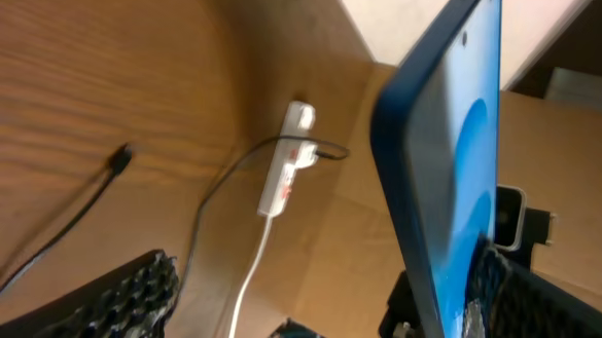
the phone at <435, 113> offset from gripper (L/R):
0.9 in right
the phone at <435, 113> vertical alignment error from the tool axis, hand camera:
1.9 in up
